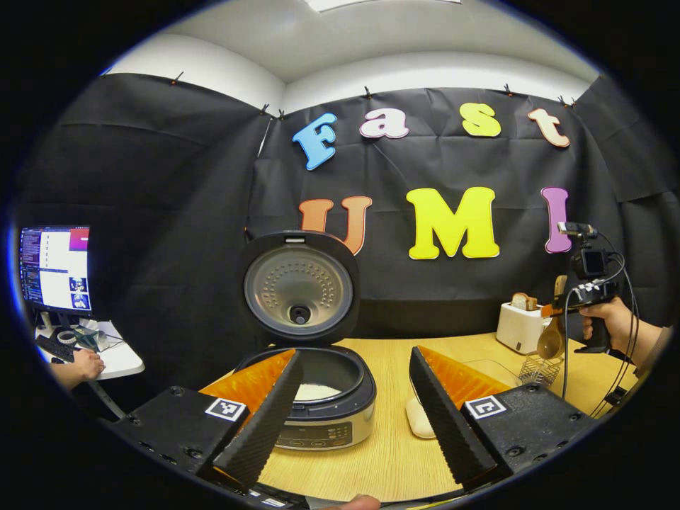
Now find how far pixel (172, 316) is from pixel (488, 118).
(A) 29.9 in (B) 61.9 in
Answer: (B)
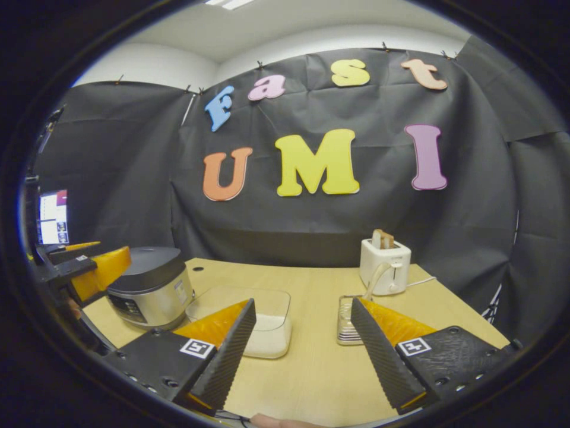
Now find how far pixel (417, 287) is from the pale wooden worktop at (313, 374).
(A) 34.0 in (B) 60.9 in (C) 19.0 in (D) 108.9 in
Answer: (C)
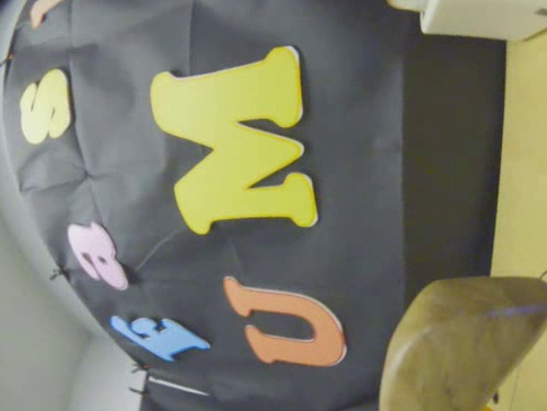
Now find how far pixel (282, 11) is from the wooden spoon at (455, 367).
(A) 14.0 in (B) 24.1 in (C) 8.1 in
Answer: (B)
